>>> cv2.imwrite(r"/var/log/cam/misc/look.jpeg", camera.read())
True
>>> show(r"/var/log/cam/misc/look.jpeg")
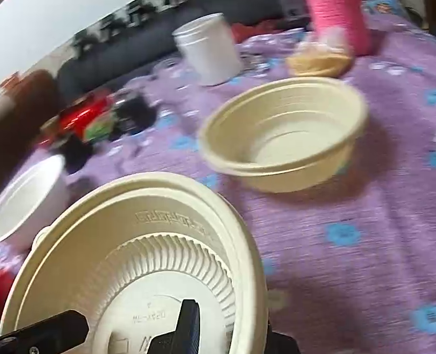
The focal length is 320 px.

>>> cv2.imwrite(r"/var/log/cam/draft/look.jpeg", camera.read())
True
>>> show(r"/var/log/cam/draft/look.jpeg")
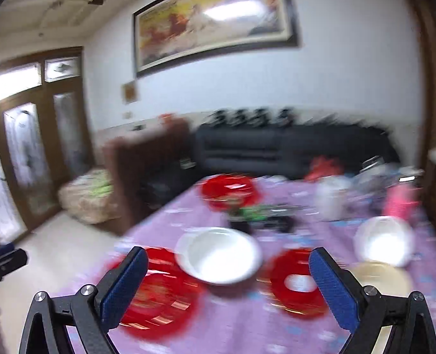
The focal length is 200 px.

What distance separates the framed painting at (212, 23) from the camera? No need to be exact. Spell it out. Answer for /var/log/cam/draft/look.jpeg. one thousand four hundred seventy-eight millimetres
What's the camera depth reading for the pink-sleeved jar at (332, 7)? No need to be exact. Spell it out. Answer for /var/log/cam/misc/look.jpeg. three hundred sixty-five millimetres
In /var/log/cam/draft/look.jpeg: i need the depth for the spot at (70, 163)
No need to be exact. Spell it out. two thousand five hundred nineteen millimetres
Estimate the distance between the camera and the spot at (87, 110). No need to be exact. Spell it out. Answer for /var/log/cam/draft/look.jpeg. two thousand six hundred seventy-six millimetres
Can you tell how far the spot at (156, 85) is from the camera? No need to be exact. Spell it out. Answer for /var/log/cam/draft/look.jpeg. two thousand twenty-one millimetres
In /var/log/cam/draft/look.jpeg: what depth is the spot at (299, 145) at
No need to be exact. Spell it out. one thousand three hundred seventy-three millimetres
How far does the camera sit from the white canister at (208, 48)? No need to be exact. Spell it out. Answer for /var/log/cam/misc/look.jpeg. four hundred sixty-four millimetres
